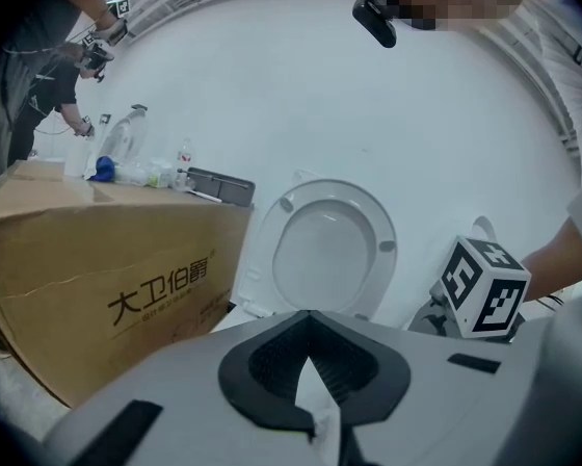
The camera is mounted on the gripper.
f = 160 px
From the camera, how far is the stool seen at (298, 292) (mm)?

I can't see the stool here.

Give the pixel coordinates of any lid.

(326, 252)

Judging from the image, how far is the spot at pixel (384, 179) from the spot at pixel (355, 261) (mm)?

441 mm

